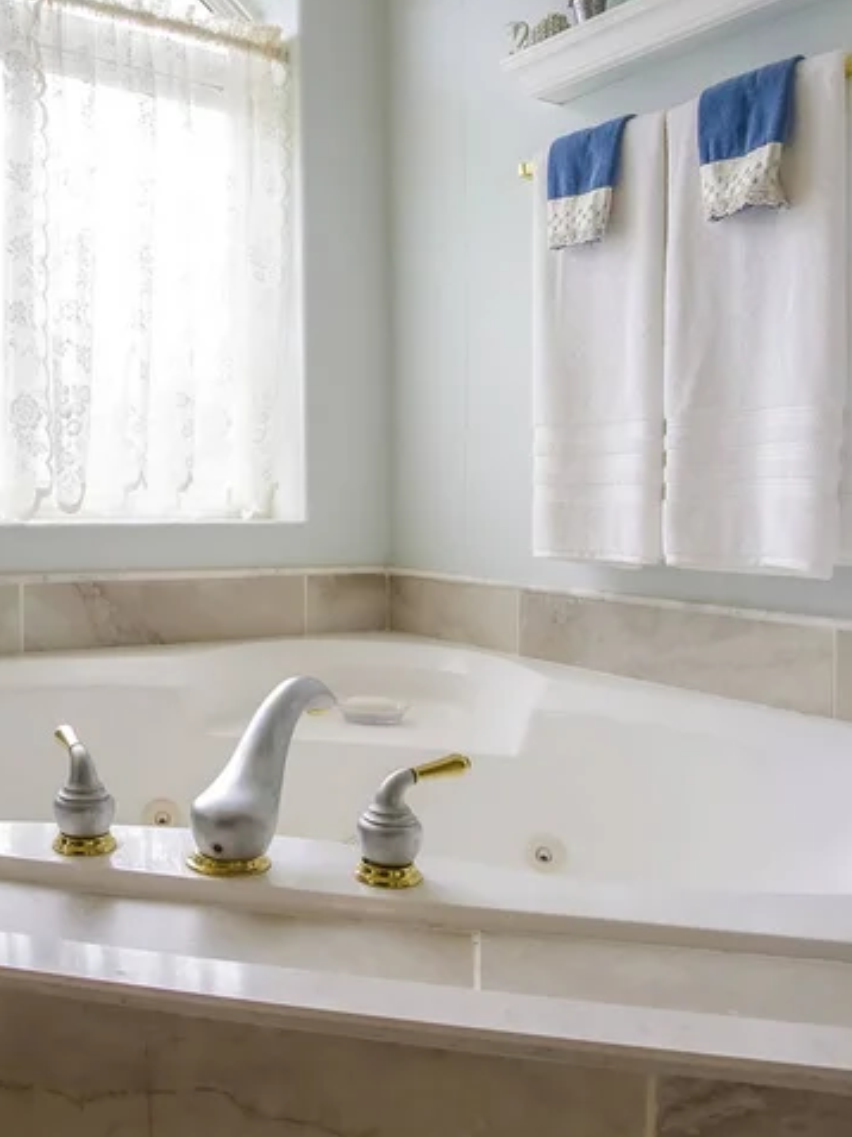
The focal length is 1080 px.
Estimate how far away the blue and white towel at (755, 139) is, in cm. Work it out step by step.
Opposite edges: (800, 59), (707, 220)
Actual size ≈ 26.6 cm
Size in the image = √((800 - 707)² + (220 - 59)²) = 186 px
Distance = focal length × actual size / size in the image = 1080 × 26.6 / 186 = 154.5 cm
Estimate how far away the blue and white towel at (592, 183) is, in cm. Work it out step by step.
Opposite edges: (591, 126), (567, 248)
Actual size ≈ 20.9 cm
Size in the image = √((591 - 567)² + (248 - 126)²) = 124 px
Distance = focal length × actual size / size in the image = 1080 × 20.9 / 124 = 182.0 cm
